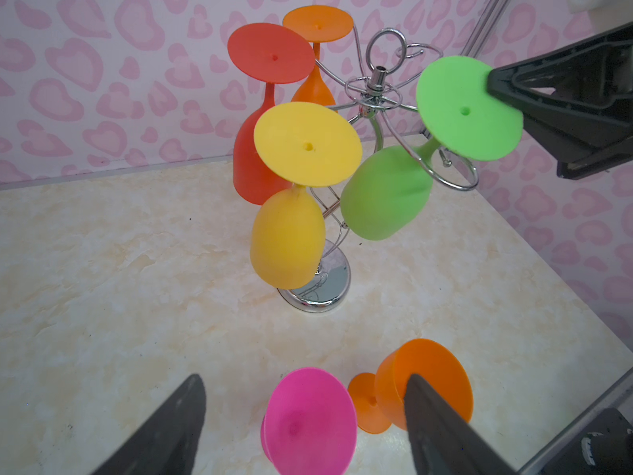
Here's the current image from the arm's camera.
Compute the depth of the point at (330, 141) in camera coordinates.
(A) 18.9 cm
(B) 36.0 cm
A
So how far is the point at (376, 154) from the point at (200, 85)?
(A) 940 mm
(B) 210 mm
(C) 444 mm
C
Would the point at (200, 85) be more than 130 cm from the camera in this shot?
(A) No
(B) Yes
A
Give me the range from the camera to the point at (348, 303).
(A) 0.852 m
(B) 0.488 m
B
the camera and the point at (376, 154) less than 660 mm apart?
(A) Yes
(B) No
A
